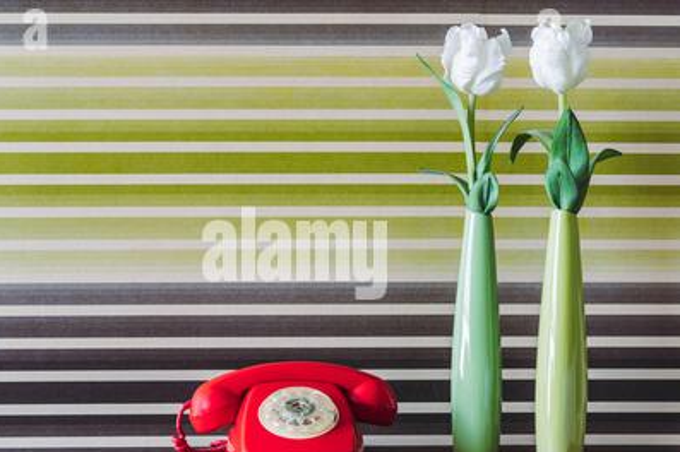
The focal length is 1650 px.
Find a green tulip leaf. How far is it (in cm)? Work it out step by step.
Location: (454, 105)
Opposite edges: (418, 55), (470, 177)
Apparent span = √((470 - 418)² + (177 - 55)²) = 133 px
Physical span ≈ 16.0 cm
Distance = focal length · physical span / apparent span = 1650 · 16.0 / 133 = 198.5 cm
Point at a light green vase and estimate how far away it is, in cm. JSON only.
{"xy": [560, 353], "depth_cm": 191.2}
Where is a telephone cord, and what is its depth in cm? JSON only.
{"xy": [196, 451], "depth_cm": 195.8}
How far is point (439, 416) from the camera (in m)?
2.088
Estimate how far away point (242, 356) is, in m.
2.089
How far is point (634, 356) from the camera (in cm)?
209.1
